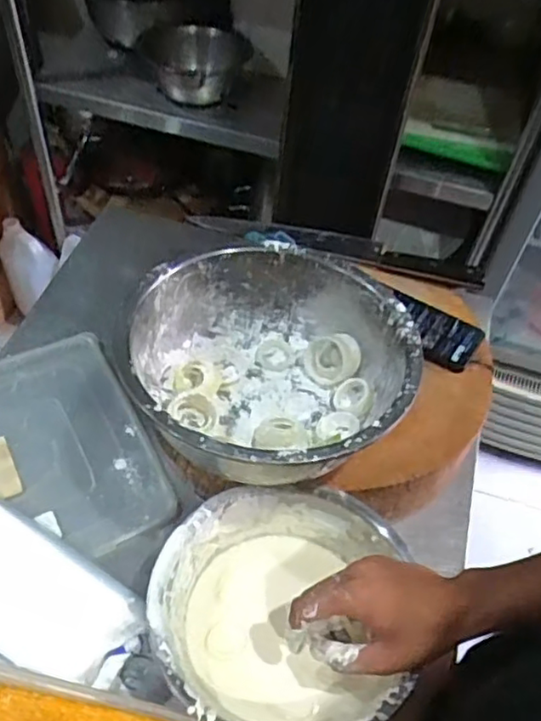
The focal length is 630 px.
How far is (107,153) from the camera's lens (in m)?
1.596

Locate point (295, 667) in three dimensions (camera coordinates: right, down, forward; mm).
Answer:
(23, 279, 551)

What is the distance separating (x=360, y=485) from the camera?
61.6 centimetres

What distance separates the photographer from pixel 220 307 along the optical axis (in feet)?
2.319

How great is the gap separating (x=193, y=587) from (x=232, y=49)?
44.71 inches

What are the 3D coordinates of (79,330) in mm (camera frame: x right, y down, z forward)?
(-240, -36, 798)

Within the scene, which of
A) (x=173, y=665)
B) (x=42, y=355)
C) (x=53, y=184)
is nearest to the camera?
(x=173, y=665)

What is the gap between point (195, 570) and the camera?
0.598 m

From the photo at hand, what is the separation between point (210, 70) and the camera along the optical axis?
4.519 feet

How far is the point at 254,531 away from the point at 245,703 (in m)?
0.160

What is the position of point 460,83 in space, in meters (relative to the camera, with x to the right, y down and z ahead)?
(0.419, -0.605, 1.491)

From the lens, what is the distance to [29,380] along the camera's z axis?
740 mm

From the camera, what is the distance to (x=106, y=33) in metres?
1.354

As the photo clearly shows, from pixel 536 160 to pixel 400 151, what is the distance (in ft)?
2.290

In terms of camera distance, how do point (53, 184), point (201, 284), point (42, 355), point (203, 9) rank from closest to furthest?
point (201, 284)
point (42, 355)
point (203, 9)
point (53, 184)

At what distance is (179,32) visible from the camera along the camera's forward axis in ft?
4.297

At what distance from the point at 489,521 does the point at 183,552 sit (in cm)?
139.4

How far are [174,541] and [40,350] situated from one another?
0.332 metres

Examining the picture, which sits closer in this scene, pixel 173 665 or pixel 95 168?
pixel 173 665

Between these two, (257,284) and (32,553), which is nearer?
(32,553)

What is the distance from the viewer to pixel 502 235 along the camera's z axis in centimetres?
197.7

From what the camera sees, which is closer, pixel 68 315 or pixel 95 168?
pixel 68 315

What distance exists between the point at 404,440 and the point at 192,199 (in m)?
1.274
